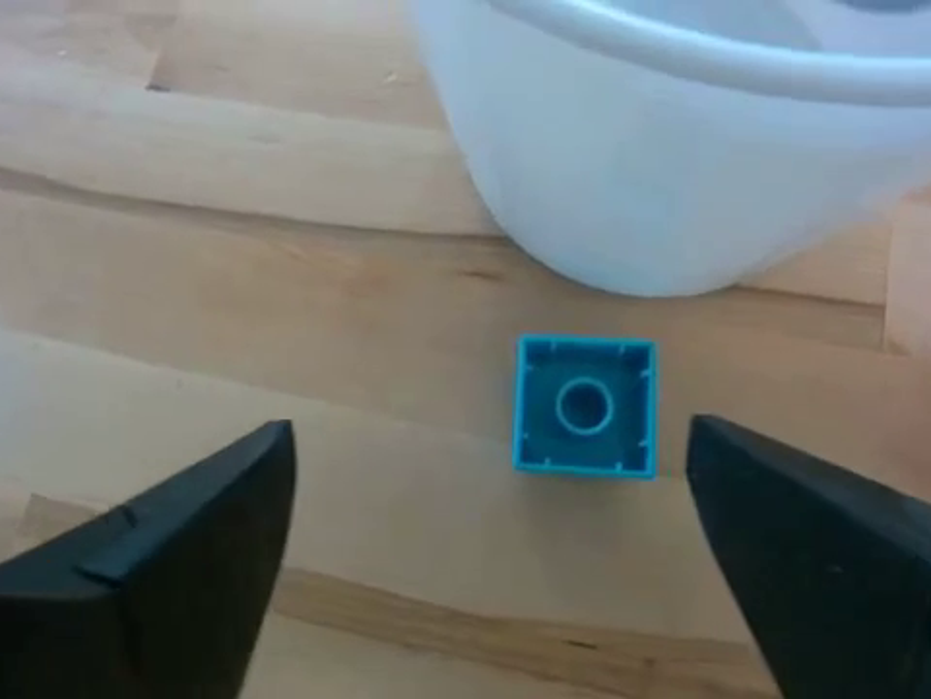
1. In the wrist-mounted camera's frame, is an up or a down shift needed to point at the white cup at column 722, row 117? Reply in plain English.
In image space, the end effector points at the white cup at column 722, row 117 after moving up.
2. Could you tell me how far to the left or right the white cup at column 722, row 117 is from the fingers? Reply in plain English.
Relative to the jaws, the side-to-side position of the white cup at column 722, row 117 is 22 mm right.
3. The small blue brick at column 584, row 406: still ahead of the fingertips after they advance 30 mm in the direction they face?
yes
